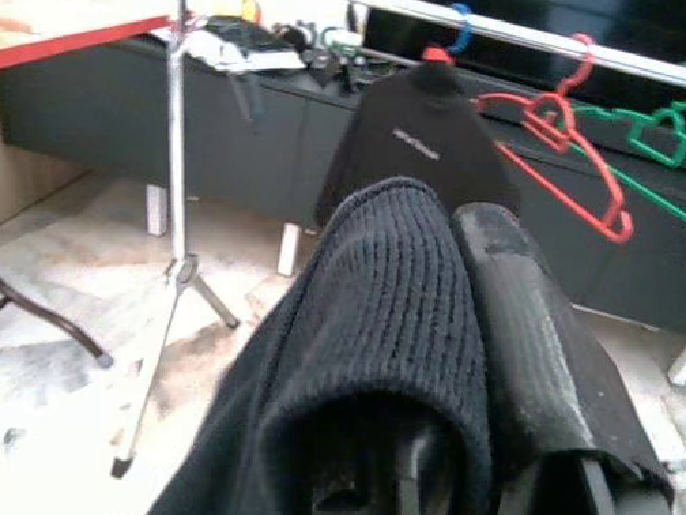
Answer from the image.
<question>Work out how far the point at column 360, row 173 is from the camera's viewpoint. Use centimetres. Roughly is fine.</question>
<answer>95</answer>
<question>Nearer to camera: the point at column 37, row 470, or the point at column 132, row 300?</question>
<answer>point at column 37, row 470</answer>
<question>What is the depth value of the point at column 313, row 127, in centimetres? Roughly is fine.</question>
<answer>124</answer>
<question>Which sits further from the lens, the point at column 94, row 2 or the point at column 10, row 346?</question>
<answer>point at column 10, row 346</answer>
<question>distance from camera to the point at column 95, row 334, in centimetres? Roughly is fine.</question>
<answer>132</answer>
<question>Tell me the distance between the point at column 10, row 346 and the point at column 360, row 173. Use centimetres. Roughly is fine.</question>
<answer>87</answer>
